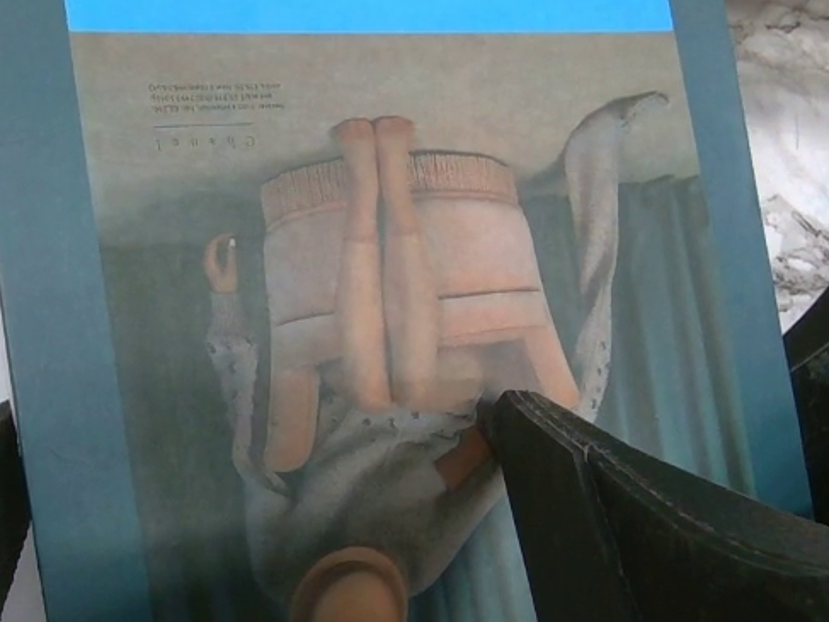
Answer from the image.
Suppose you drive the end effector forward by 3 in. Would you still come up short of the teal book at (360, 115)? no
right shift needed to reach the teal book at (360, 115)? yes
